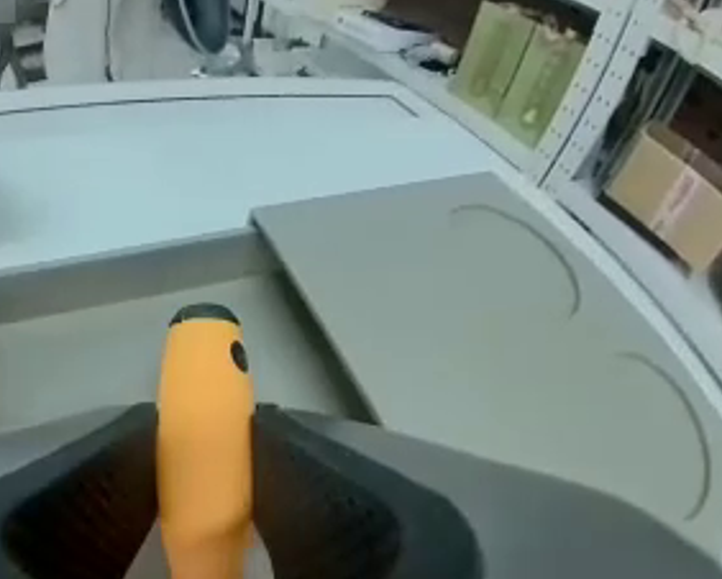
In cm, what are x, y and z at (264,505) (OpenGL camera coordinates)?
(-2.3, -6.3, -10.6)

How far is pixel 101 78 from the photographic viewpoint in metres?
0.89

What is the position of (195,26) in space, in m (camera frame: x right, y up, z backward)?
(-0.416, 0.743, -0.864)

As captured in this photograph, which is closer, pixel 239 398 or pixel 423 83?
pixel 239 398

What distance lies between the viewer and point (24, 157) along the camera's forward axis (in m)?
0.20

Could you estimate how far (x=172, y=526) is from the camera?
3.72 inches

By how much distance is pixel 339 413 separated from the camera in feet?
0.55

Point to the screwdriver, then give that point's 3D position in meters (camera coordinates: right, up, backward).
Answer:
(206, 490), at (-0.038, -0.057, -0.097)

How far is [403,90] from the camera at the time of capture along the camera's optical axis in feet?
1.60

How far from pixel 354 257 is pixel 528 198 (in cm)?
29.1

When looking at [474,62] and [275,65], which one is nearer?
[474,62]

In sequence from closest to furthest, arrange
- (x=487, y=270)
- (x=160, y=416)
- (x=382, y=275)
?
(x=160, y=416), (x=382, y=275), (x=487, y=270)

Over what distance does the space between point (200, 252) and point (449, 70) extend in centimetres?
138.8

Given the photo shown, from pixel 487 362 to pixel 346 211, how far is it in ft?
0.29

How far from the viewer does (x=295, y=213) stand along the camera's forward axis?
0.571 feet

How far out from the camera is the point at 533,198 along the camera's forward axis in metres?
0.40

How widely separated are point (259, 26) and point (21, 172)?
2.96 meters

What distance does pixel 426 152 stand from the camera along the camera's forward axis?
38.3 cm
